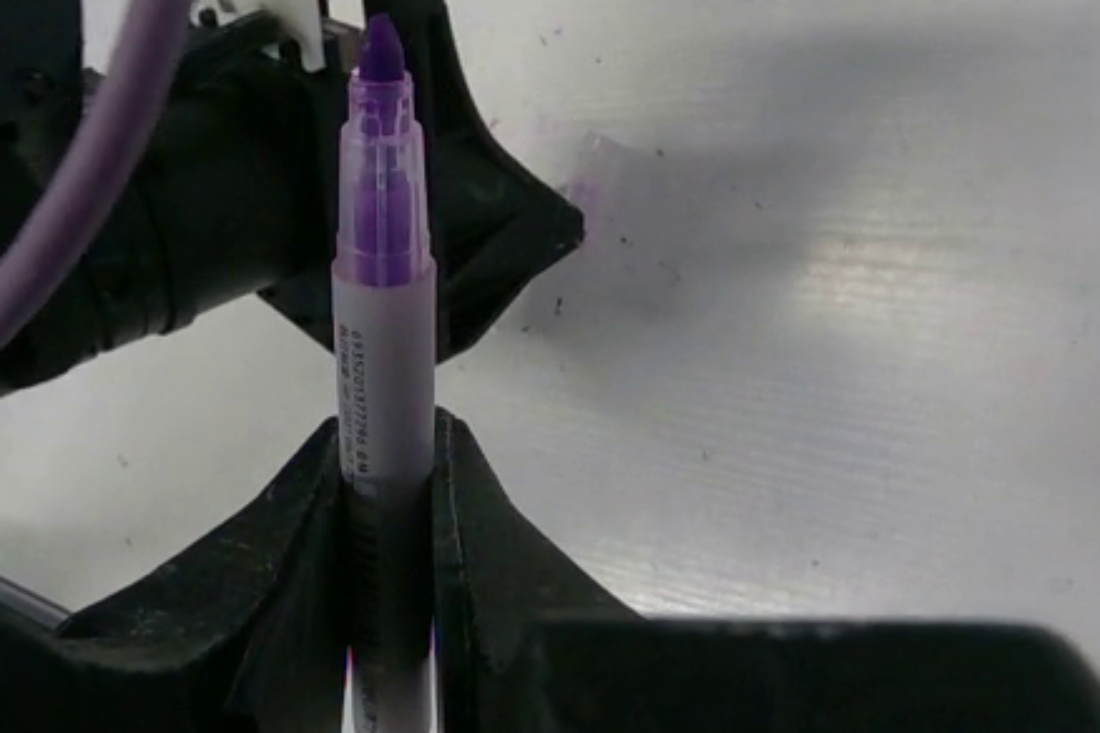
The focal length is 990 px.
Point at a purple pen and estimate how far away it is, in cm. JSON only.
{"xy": [385, 274], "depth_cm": 10.0}
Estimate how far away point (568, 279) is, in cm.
35.0
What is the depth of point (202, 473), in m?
0.464
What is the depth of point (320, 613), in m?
0.099
